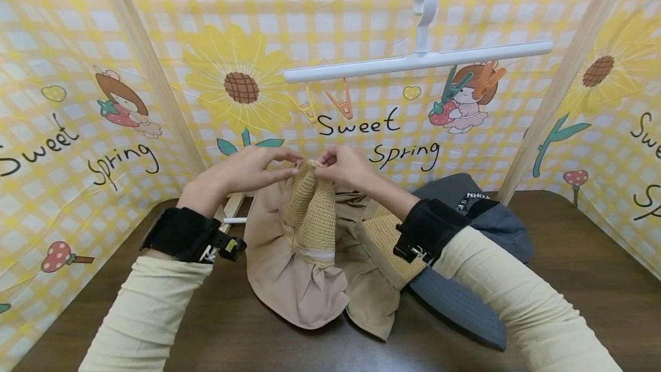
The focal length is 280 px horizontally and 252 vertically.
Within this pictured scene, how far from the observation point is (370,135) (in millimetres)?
550

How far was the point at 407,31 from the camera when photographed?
16.50 inches

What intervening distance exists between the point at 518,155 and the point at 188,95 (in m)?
0.60

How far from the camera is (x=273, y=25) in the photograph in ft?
1.30

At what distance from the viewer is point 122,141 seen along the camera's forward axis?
1.938 feet

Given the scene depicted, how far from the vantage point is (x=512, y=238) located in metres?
0.48

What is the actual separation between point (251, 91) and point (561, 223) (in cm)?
69.8

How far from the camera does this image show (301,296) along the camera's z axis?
16.25 inches

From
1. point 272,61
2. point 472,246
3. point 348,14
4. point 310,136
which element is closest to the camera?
point 472,246

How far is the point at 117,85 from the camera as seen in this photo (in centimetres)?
47.9

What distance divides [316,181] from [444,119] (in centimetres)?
31.3

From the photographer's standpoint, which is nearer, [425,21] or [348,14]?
[425,21]

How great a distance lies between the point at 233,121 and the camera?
20.29 inches

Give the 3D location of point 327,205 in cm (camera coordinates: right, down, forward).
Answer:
(-0.4, 3.2, 39.9)

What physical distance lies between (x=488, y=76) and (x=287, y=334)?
0.52 metres

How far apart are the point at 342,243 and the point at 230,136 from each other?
31.2 centimetres

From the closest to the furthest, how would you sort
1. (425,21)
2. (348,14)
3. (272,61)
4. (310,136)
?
(425,21)
(348,14)
(272,61)
(310,136)

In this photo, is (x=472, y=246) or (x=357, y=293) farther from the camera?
(x=357, y=293)

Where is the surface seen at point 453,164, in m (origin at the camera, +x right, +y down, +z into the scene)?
(0.281, -0.056, 0.620)

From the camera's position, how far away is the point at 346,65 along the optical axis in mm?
366

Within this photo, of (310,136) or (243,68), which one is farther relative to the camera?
(310,136)

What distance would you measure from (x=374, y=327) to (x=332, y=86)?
0.42 meters

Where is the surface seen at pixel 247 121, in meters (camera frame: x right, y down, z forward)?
(-0.150, -0.130, 0.512)
